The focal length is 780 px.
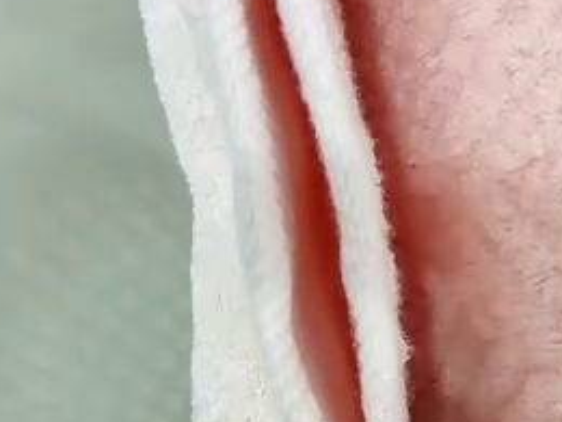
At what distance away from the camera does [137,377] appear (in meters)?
0.521

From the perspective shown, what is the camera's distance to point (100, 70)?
19.14 inches

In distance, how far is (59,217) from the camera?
494mm

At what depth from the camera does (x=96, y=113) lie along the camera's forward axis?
1.608ft

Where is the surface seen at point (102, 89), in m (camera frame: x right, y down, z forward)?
(-0.114, -0.078, 0.489)

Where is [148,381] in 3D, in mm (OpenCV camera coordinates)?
(-92, 116, 524)

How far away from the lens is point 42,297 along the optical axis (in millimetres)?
498

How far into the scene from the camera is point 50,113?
48.3 cm

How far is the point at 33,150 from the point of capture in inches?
19.05

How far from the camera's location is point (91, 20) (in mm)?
480

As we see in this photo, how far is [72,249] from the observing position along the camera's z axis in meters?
0.499
